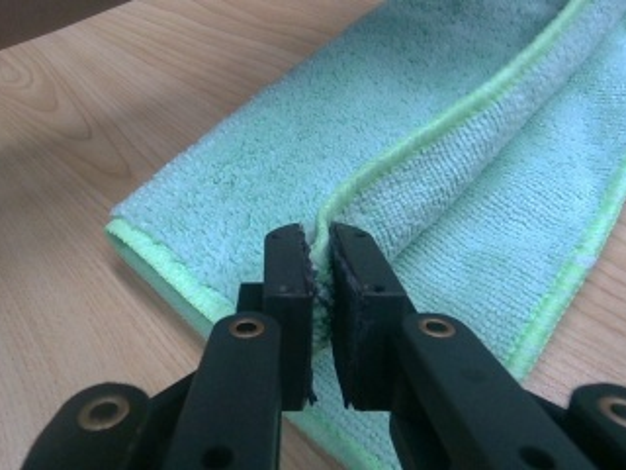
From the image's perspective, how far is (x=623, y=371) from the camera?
116 millimetres

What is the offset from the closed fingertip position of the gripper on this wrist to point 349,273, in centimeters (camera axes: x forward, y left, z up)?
(-2.9, -0.7, 0.1)

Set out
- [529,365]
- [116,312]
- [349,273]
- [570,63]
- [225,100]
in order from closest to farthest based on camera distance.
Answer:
[349,273] < [529,365] < [116,312] < [570,63] < [225,100]

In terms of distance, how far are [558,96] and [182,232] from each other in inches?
6.12

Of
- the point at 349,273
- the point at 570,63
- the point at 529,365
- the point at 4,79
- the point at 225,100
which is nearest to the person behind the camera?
the point at 349,273

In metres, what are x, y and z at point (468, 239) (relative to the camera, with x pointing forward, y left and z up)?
(0.131, -0.046, -0.001)

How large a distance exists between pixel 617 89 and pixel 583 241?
3.41 inches

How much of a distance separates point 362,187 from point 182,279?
0.057 m

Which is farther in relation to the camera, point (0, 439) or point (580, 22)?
point (580, 22)

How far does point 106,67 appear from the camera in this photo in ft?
0.767

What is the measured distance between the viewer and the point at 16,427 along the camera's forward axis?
0.117m

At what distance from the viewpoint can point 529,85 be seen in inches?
6.19

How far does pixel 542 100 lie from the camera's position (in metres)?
0.165

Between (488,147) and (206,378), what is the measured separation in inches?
4.68

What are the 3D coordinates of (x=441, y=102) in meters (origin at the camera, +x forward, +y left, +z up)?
(0.179, -0.052, 0.054)

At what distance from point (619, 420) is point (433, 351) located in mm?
23

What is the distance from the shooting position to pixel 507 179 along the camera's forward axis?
0.490 feet

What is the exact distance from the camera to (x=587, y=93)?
0.178 metres

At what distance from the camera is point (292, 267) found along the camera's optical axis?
85 millimetres

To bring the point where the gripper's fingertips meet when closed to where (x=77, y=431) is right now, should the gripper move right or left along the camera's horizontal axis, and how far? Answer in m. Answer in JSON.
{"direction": "left", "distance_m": 0.028}

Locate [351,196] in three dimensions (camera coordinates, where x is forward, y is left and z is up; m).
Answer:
(0.116, -0.010, 0.010)

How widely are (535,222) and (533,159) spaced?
0.033 m

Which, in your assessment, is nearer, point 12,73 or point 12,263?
point 12,263

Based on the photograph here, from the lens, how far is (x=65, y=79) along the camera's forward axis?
0.758 feet

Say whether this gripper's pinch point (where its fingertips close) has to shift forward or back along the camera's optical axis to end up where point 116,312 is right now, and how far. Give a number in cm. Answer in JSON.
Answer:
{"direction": "forward", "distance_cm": 2.5}

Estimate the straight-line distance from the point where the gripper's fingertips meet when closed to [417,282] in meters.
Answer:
0.030

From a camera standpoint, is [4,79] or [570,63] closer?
[570,63]
